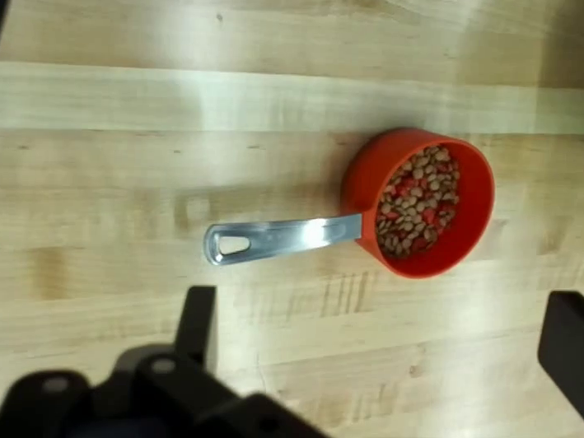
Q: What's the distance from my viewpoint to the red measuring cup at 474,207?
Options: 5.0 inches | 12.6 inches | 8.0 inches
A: 12.6 inches
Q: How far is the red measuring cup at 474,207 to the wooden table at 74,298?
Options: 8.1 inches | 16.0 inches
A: 8.1 inches
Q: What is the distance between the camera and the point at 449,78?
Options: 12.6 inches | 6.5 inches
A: 12.6 inches
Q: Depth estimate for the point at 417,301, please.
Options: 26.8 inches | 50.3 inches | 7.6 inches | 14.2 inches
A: 14.2 inches
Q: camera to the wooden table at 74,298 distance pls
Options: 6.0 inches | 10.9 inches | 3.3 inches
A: 10.9 inches
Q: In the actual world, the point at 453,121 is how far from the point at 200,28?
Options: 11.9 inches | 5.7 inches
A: 5.7 inches
